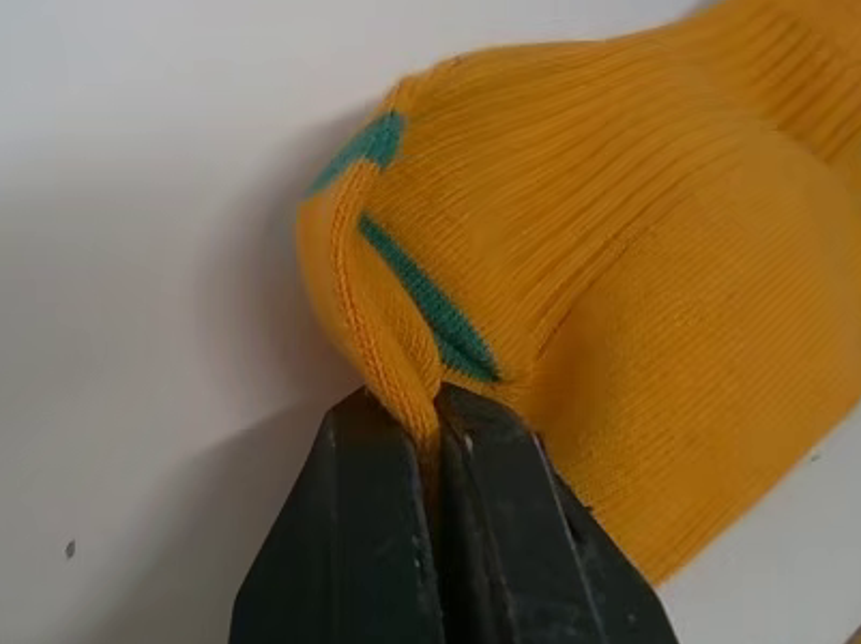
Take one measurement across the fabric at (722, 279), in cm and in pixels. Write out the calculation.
Actual span ~ 8.0 cm
Endpoints: (530, 45), (838, 420)
Span in the image = sqrt((838 - 530)**2 + (420 - 45)**2) = 485 px
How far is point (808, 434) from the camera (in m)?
0.13
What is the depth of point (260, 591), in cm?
6.6
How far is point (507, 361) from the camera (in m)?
0.11
